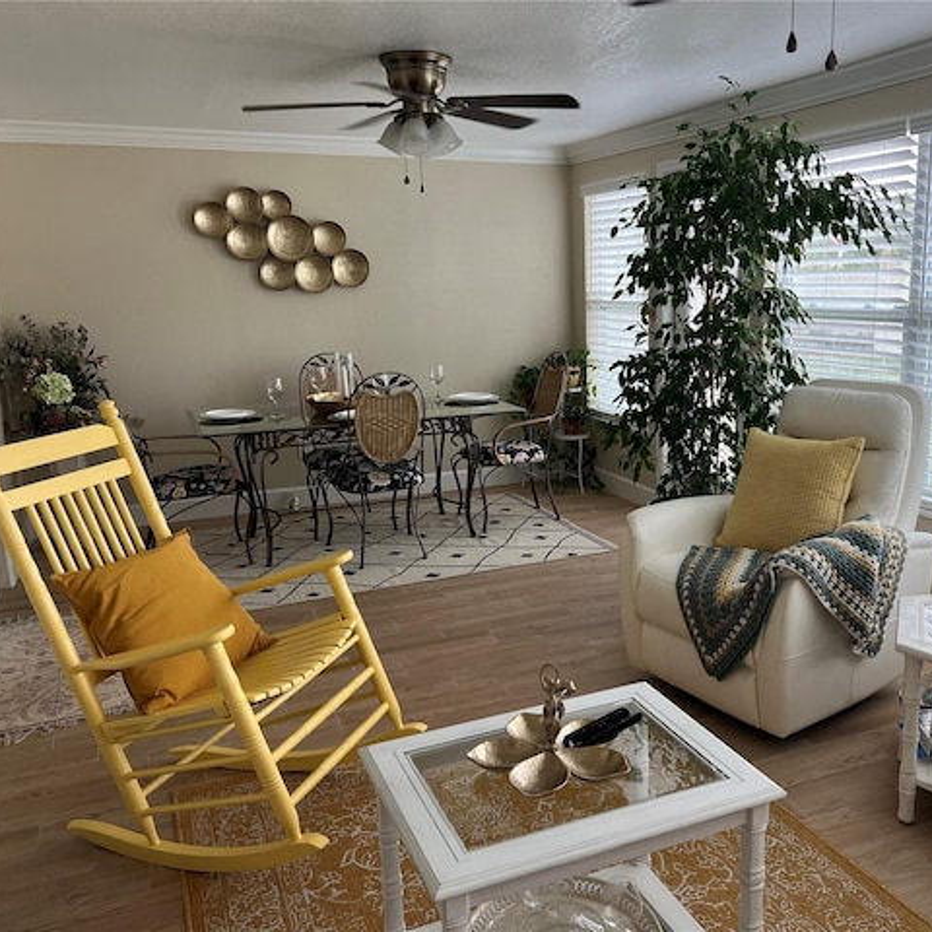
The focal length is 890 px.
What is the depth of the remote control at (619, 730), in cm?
187.8
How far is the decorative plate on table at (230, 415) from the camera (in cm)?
493.4
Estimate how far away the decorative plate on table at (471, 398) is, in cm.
549.2
